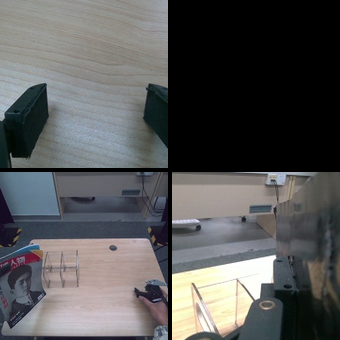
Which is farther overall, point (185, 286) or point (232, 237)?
point (232, 237)

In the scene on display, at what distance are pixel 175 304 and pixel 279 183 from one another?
1.484 m

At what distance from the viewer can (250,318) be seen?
68mm

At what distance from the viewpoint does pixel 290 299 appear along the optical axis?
0.290 feet

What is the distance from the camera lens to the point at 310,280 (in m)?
0.076

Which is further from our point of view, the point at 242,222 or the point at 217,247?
the point at 242,222

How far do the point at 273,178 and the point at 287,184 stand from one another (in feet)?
0.553

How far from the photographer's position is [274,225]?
2.095m

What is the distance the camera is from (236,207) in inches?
66.71

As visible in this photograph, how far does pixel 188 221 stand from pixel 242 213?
0.617m

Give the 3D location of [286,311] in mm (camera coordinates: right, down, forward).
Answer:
(14, 24, 88)

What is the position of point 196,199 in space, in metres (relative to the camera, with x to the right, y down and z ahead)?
(-0.424, -0.409, 1.529)

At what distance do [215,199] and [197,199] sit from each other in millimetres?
131

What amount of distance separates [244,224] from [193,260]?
0.919m

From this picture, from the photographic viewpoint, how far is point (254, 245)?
6.528ft

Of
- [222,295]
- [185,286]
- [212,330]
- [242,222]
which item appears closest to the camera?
[212,330]

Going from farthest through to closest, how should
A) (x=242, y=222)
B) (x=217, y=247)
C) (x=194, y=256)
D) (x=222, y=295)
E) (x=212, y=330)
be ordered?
(x=242, y=222) > (x=217, y=247) > (x=194, y=256) > (x=222, y=295) > (x=212, y=330)

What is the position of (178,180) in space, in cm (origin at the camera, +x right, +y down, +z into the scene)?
(-50.9, -50.0, 141.5)

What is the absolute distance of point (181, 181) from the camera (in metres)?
1.426

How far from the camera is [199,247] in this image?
1864 millimetres

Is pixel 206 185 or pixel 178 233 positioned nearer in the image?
pixel 206 185

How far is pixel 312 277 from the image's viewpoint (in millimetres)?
74

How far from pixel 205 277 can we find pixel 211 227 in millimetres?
1761
